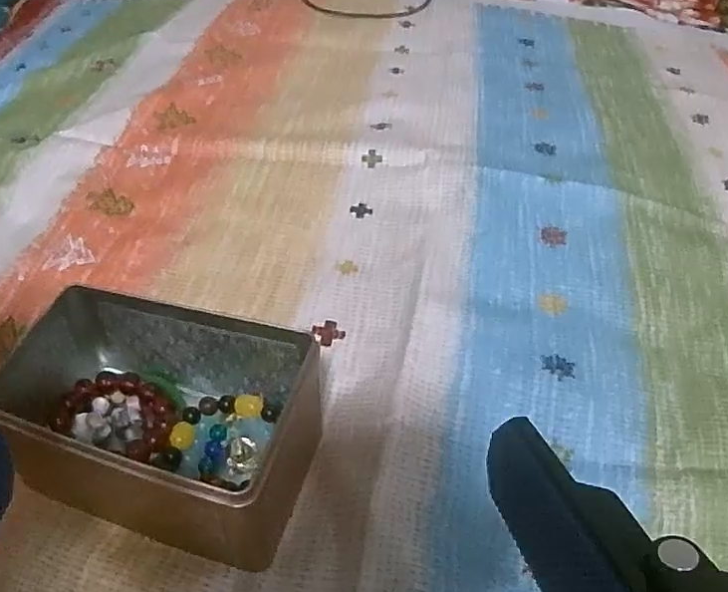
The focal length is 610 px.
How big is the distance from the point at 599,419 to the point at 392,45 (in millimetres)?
470

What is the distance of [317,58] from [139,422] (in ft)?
1.46

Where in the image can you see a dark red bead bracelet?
[113,397]

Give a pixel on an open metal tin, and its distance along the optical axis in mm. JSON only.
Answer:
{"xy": [272, 515], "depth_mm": 246}

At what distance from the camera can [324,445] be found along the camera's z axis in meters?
0.31

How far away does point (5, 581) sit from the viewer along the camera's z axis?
0.23 m

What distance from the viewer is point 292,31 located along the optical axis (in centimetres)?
65.7

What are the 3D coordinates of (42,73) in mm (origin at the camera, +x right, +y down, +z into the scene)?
(-372, -264, 616)

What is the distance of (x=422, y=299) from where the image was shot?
0.38 meters

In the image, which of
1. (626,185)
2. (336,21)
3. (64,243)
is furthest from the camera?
(336,21)

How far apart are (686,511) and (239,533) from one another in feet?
0.74

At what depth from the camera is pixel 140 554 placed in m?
0.25

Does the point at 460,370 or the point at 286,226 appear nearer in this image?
the point at 460,370

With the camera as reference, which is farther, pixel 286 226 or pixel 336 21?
pixel 336 21

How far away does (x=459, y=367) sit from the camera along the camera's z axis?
1.117 feet

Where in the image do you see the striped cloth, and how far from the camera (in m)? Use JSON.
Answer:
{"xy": [562, 212], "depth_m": 0.437}

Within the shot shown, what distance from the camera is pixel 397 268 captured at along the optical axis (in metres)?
0.40

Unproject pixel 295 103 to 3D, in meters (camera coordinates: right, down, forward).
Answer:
(-0.061, -0.178, 0.545)

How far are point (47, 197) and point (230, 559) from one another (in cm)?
33.9

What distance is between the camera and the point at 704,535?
0.27 metres
